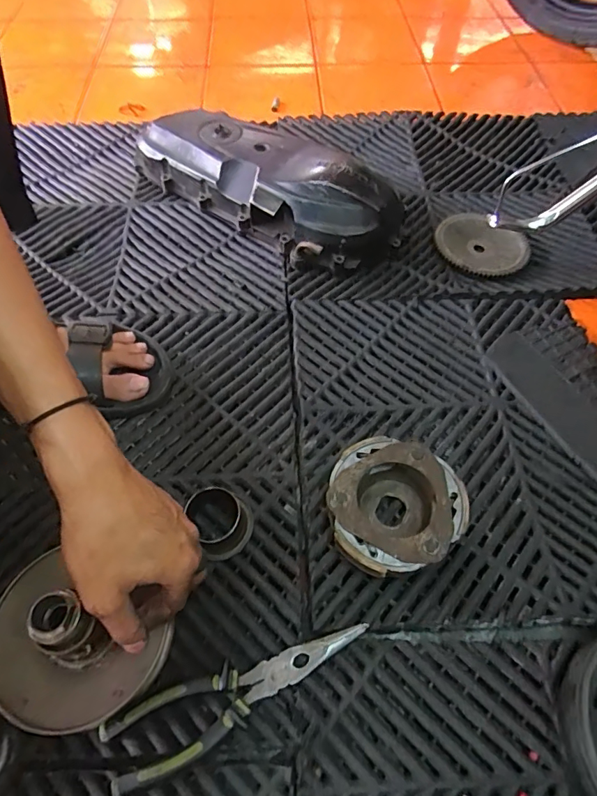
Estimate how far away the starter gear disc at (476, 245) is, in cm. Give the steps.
Edge pixels: (439, 224), (524, 267)
Real size ≈ 12.0 cm
Apparent size = √((524 - 439)² + (267 - 224)²) = 95 px
Focal length ≈ 480 px
Depth = focal length · real size / apparent size = 480 · 12.0 / 95 = 60.6 cm
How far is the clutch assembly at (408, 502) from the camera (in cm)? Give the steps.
Edge pixels: (326, 506), (469, 506)
Real size ≈ 12.3 cm
Apparent size = 469 - 326 = 143 px
Depth = focal length · real size / apparent size = 480 · 12.3 / 143 = 41.3 cm
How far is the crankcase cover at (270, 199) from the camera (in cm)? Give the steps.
Edge pixels: (158, 118), (389, 251)
Real size ≈ 34.4 cm
Apparent size = √((389 - 158)² + (251 - 118)²) = 267 px
Depth = focal length · real size / apparent size = 480 · 34.4 / 267 = 61.8 cm
